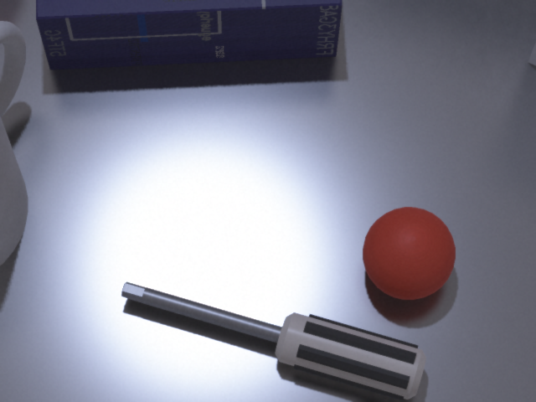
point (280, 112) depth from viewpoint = 82 cm
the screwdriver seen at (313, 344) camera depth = 76 cm
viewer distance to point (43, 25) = 78 cm
